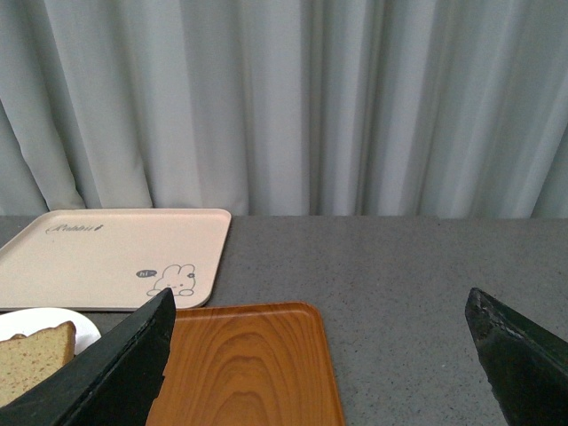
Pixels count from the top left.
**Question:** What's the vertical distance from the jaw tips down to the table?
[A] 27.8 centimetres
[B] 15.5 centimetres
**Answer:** A

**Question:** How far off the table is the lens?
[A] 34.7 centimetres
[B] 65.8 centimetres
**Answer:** A

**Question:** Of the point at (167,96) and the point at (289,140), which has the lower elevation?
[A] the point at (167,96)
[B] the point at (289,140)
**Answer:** B

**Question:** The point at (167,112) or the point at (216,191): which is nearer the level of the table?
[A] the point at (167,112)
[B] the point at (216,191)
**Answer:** B

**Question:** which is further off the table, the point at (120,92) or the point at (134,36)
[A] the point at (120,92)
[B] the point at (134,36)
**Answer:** B

